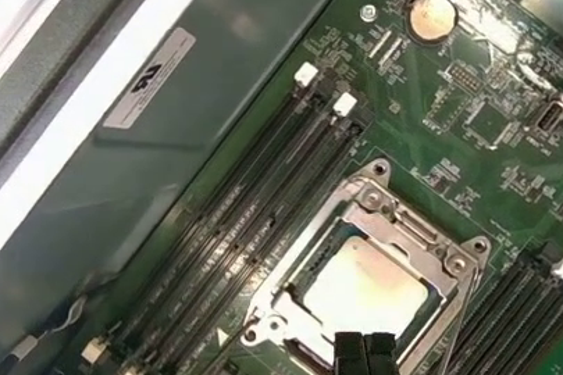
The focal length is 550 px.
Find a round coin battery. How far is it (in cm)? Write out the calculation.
Position in the image: (431, 17)
Endpoints: (412, 37), (450, 0)
Size in pixels = sqrt((450 - 412)^2 + (37 - 0)^2) = 53 px
True size ≈ 2.3 cm
Depth = focal length * true size / size in pixels = 550 * 2.3 / 53 = 23.9 cm
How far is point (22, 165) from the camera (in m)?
0.098
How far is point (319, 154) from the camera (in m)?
0.243
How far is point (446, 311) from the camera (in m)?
0.242
